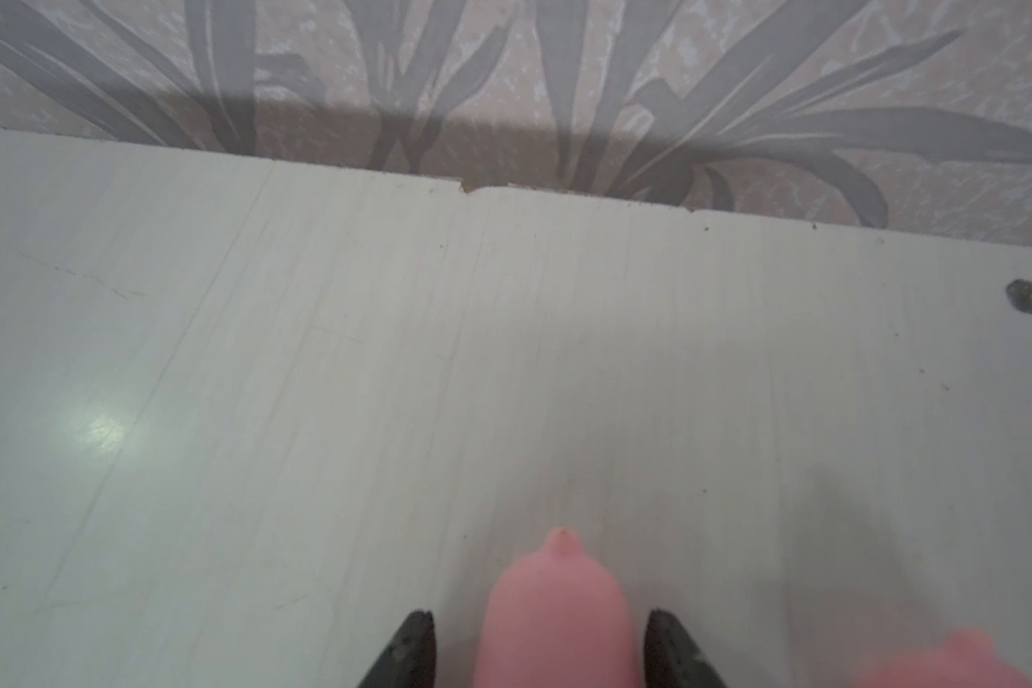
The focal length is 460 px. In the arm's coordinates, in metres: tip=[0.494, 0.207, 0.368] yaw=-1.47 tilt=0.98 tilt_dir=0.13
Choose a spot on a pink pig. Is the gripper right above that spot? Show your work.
Pink pig: at (558, 676)
Where the gripper would land: (528, 632)
Offset right in the image ≈ 0.005 m
Offset up in the image ≈ -0.007 m
Image right, in the arm's axes = (cos(yaw), sin(yaw)) = (cos(-1.47), sin(-1.47)) = (0.101, -0.995)
Image up, in the arm's axes = (-sin(yaw), cos(yaw)) = (0.995, 0.101)
Move = offset right · image right + offset up · image up = 0.005 · (0.101, -0.995) + (-0.007) · (0.995, 0.101) = (-0.006, -0.006) m
Target = tip + move = (0.494, 0.207) + (-0.006, -0.006) = (0.488, 0.201) m
Length of the move = √((-0.006)² + (-0.006)²) = 0.008 m
Lined up (within 0.02 m)? 0.008 < 0.02, so yes
